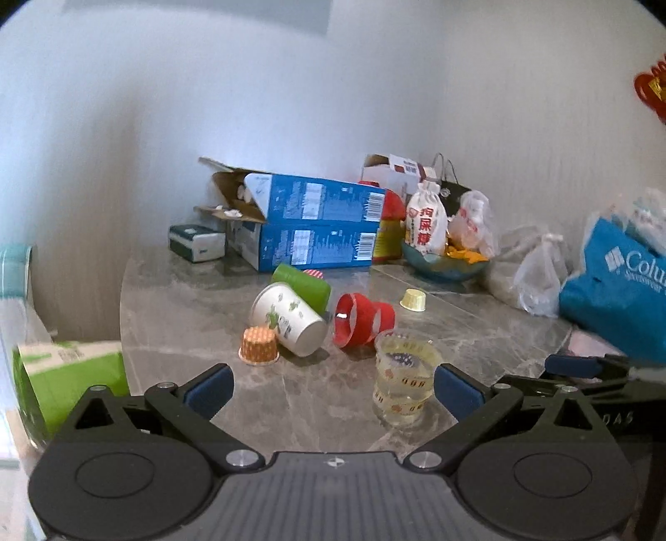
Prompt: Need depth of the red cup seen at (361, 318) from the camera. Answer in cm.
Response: ~37.3 cm.

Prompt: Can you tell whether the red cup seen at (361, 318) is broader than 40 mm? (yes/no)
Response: Yes.

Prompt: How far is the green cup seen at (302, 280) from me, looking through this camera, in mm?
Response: ~448 mm.

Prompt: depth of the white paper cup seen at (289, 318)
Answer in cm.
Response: ~35.7 cm.

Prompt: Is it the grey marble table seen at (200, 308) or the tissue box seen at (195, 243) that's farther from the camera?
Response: The tissue box.

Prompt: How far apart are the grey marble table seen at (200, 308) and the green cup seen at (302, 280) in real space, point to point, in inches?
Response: ~6.6 in.

